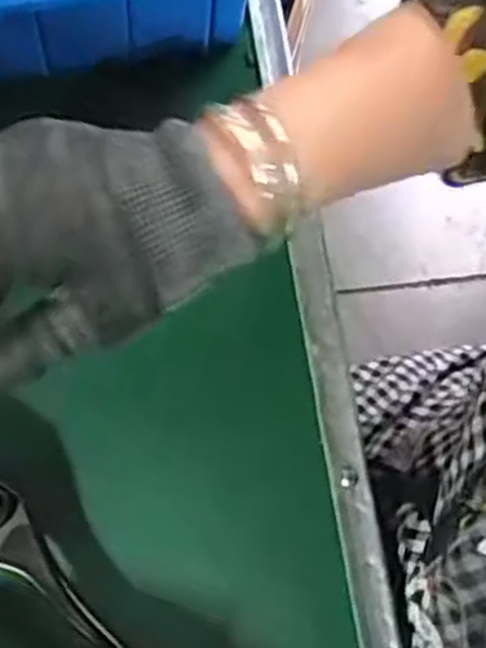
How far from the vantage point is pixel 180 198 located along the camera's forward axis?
267 mm

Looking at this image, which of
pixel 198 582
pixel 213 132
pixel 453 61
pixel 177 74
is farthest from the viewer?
pixel 177 74

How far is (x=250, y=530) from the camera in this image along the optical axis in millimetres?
370

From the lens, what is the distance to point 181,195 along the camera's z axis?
267 millimetres

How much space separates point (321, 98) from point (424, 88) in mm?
40

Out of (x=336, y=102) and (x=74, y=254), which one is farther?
(x=336, y=102)

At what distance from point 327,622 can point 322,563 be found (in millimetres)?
24

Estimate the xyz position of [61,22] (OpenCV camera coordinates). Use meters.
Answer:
(-0.091, -0.152, 0.392)

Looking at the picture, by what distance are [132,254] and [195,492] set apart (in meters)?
0.149

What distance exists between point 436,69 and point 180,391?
0.178 m

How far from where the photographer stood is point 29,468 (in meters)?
0.358

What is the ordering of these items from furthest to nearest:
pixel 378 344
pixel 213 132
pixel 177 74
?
pixel 378 344
pixel 177 74
pixel 213 132

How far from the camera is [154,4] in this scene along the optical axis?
394 millimetres

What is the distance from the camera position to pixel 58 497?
1.175 feet

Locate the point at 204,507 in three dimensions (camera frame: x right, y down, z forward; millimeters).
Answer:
(-18, 83, 370)

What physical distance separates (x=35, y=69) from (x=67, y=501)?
0.765ft

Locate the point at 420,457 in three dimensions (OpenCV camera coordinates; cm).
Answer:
(8.8, 6.6, 42.0)

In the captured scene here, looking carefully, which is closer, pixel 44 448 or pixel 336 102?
pixel 336 102

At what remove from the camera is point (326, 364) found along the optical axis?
389 mm

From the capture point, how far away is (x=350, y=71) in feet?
1.044

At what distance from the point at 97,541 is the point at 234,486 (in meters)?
0.067

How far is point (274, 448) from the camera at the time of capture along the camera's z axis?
1.246 ft

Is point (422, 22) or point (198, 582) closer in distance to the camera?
point (422, 22)
